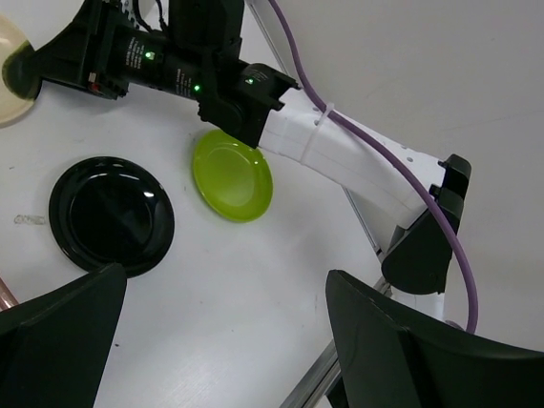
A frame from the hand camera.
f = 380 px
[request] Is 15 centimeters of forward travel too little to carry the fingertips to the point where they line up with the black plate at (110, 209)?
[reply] Yes
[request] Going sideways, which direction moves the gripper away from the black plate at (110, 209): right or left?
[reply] Right
